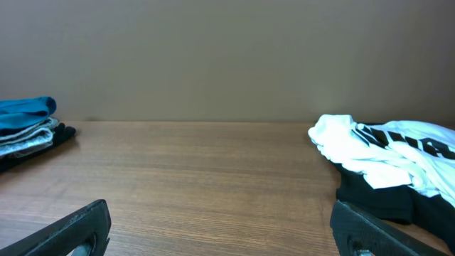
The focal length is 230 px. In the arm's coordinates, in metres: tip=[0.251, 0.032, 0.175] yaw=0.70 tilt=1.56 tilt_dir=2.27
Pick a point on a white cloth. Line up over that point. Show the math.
White cloth: pixel (381, 151)
Where the gripper would land: below the picture
Gap right in the picture ≈ 0.266 m
Gap up in the picture ≈ 0.280 m
Picture right, in the arm's axes = (cos(yaw), sin(yaw)) = (cos(0.70), sin(0.70)) = (0.765, 0.644)
Picture up, in the arm's axes = (-sin(yaw), cos(yaw)) = (-0.644, 0.765)
Move = gap right * picture right + gap up * picture up = 0.266 * (0.765, 0.644) + 0.280 * (-0.644, 0.765) = (0.023, 0.386) m
New position = tip + move = (0.251, 0.032) + (0.023, 0.386) = (0.274, 0.418) m
Distance to move = sqrt(0.023^2 + 0.386^2) = 0.387 m
Lined up before the move (within 0.02 m)? 0.387 >= 0.02, so no
